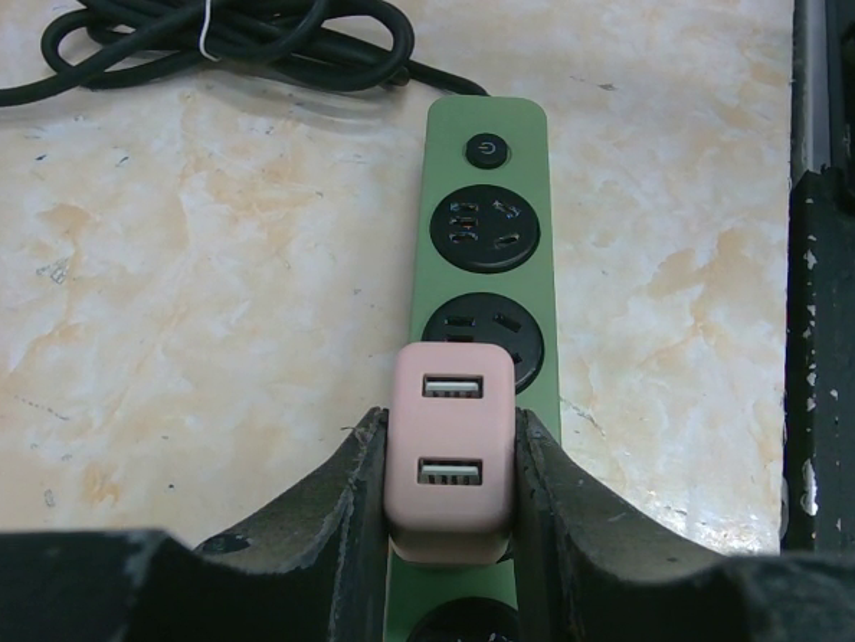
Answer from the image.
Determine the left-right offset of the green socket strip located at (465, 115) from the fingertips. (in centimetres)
right 0.5
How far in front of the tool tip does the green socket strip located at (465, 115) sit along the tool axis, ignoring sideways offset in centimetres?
13.6
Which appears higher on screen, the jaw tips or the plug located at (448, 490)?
the jaw tips
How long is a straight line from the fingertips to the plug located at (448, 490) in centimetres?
3.3
